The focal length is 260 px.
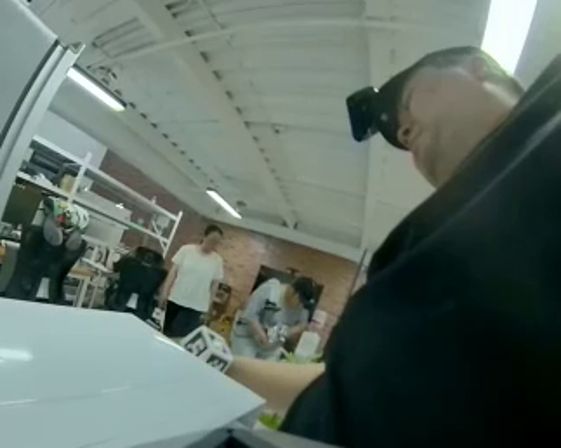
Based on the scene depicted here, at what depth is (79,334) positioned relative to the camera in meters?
0.221

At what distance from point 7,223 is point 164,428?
8.301 feet

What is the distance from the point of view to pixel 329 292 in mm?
4234

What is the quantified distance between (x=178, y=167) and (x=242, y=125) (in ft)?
5.147

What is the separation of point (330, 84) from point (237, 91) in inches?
34.48

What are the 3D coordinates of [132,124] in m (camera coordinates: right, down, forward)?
(-1.780, -1.375, 3.077)

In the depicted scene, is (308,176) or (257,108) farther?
(308,176)

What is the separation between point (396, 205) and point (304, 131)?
1499mm

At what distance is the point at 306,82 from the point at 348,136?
2.225 ft

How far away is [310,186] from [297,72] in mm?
1936

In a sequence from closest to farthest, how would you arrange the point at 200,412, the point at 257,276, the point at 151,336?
the point at 200,412 < the point at 151,336 < the point at 257,276

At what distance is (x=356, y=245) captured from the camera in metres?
4.511

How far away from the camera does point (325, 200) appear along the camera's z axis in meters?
4.135

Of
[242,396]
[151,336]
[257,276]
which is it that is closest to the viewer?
[242,396]

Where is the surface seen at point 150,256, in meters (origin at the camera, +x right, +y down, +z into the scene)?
(-1.214, 0.260, 2.273)

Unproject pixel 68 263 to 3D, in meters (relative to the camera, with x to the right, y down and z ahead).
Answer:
(-1.475, 0.194, 1.470)

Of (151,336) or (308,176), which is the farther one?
(308,176)

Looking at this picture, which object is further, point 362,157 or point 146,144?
point 146,144

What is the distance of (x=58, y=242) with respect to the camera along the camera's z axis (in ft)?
4.223

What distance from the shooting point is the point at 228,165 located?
4.010m

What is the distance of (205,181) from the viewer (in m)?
4.433

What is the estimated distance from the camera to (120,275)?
2.122 meters

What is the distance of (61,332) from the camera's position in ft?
0.673
